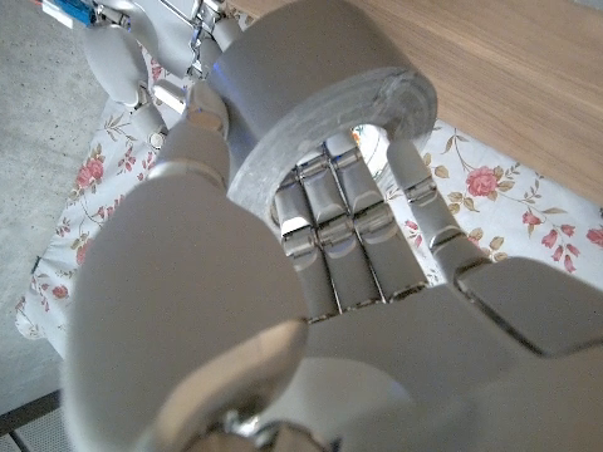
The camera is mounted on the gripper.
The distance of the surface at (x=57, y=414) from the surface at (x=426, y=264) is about 1.452 metres.
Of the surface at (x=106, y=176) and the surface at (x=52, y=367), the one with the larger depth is the surface at (x=52, y=367).
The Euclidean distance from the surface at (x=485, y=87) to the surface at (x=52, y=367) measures 1.622 metres.
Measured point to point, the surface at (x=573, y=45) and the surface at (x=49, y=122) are 1.061 metres apart.
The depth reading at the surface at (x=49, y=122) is 0.771 metres.
